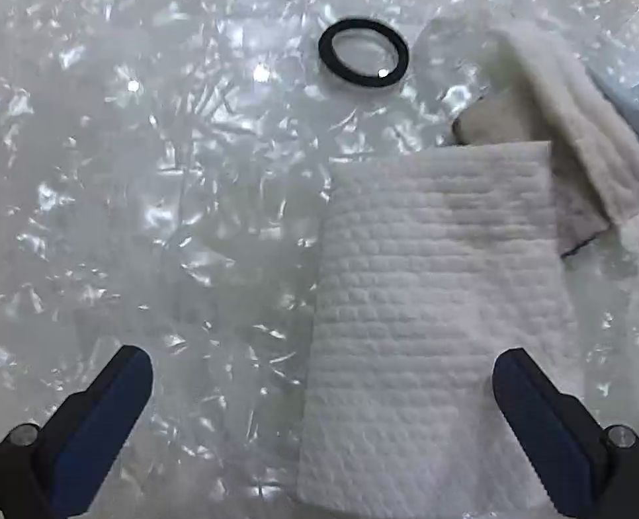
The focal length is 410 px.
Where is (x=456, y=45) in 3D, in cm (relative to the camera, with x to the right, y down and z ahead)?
(8.0, -12.2, 20.1)

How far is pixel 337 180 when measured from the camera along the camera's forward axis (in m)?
0.143

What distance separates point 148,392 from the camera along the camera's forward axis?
10.3cm

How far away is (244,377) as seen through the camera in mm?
144

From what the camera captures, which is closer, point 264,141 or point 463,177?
point 463,177

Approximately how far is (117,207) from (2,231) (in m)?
0.057

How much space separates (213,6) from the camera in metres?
0.179

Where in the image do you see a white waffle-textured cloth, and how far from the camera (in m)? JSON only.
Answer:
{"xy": [434, 316], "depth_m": 0.118}

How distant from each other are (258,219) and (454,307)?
8.2cm

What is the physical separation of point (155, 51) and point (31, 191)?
0.089 meters

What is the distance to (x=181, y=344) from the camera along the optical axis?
0.467 feet

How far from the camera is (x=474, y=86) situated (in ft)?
0.640

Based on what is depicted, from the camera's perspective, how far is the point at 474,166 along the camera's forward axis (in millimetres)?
124

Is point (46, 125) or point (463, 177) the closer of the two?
point (463, 177)

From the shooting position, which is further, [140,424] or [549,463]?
[140,424]

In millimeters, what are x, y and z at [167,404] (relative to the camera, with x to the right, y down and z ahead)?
(-56, 54, 136)

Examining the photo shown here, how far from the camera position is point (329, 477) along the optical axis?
114 mm

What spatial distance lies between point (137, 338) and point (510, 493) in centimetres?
13.9
